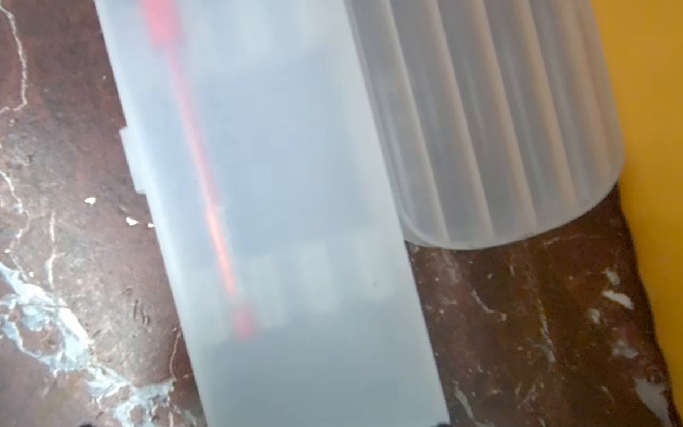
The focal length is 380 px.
Depth estimate for the flat frosted plastic pencil case at pixel (273, 187), please.
=> 11.3 centimetres
Camera-to-point at (120, 146) range?
=> 11.9 centimetres
Depth estimate for the point at (185, 187), please.
=> 10.4 centimetres
I'd like the distance from the camera to the point at (208, 39).
=> 10.8 centimetres
Let me know the depth of the point at (212, 321).
=> 10.3 centimetres
The point at (209, 279) — depth?
=> 10.3 centimetres
Taking depth into account, what's the distance between the point at (209, 279) and the flat frosted plastic pencil case at pixel (273, 187)?
=> 3.2 centimetres
